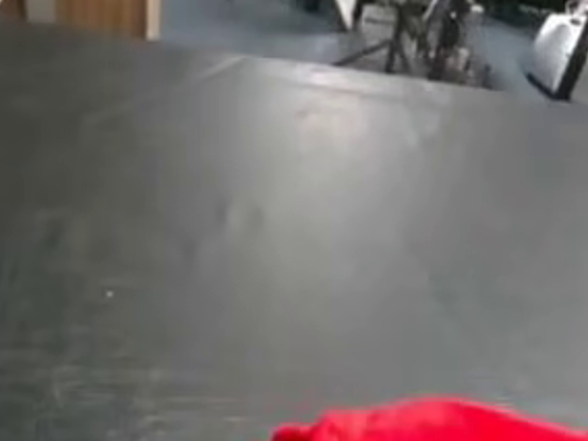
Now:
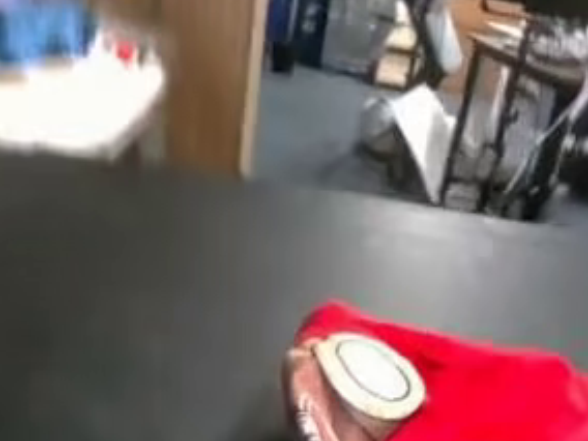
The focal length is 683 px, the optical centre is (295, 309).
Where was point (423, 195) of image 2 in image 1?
[336, 19]
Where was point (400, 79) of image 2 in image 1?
out of view
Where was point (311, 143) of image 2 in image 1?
out of view
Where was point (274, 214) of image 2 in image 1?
[202, 86]
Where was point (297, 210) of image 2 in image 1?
[226, 79]
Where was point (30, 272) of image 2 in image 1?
out of view
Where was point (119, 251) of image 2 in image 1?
[35, 147]
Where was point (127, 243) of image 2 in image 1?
[43, 136]
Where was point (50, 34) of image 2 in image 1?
out of view
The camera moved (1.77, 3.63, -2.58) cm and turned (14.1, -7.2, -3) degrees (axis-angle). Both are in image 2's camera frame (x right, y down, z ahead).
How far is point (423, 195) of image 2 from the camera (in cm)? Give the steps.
Match in image 1: (336, 19)
Lens distortion: small
Without the rotation = (336, 19) rotated by (-14.1, 7.2, 3) degrees = (428, 204)
Disparity in y = 204 − 195 = 9 px, too small to triangulate
Estimated depth ≈ 327.2 cm
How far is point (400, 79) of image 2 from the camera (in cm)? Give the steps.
Match in image 1: out of view, so can't triangulate
Estimated depth ≈ 579.1 cm
